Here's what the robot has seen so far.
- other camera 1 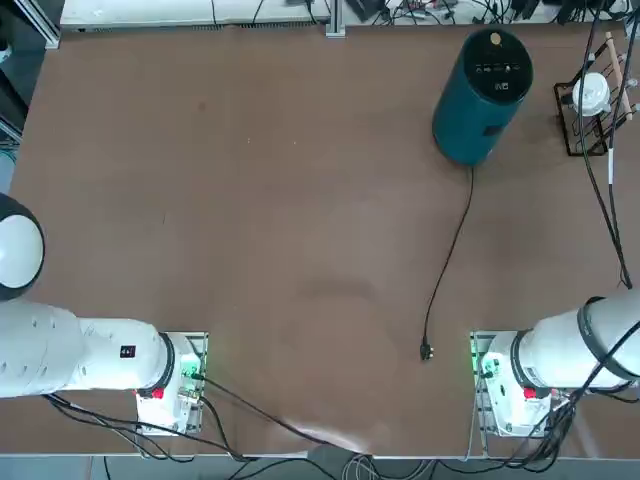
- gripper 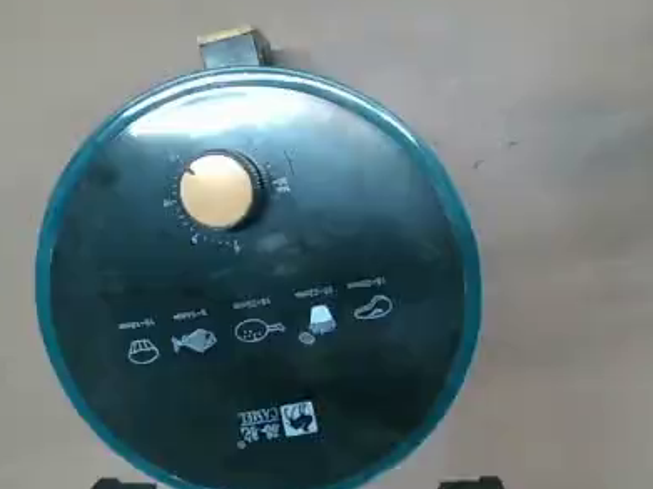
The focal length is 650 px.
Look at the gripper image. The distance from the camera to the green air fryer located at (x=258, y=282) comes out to 29.7 cm.
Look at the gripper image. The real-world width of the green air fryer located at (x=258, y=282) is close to 20.9 cm.
